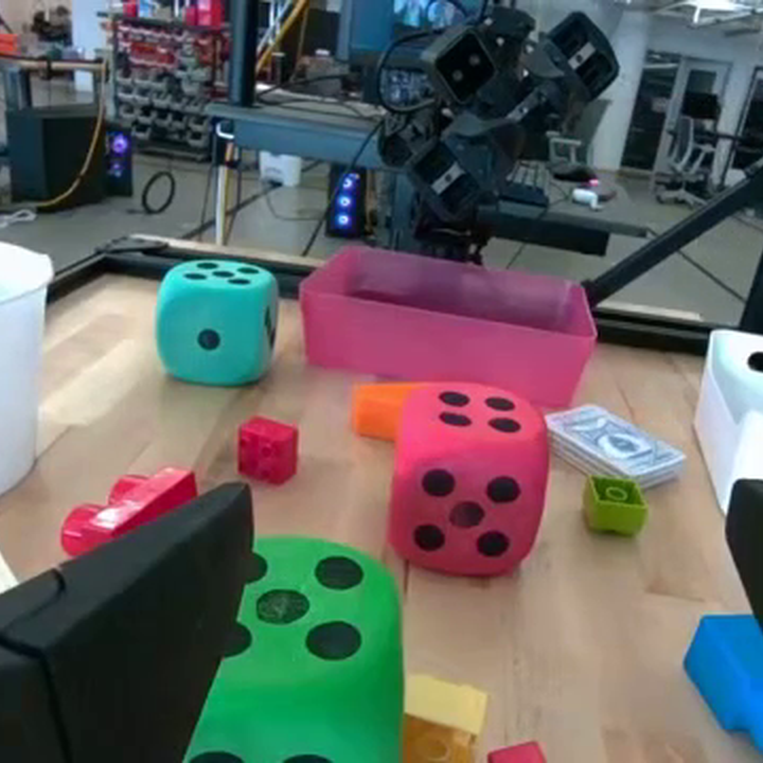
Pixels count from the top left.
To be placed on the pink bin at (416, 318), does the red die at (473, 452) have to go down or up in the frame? Up
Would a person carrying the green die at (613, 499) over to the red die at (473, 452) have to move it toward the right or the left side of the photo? Left
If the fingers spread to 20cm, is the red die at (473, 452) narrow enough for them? Yes
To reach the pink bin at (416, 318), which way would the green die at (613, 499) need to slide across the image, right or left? Left
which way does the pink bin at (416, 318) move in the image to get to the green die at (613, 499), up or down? Down
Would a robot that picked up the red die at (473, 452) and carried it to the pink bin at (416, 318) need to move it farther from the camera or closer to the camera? Farther
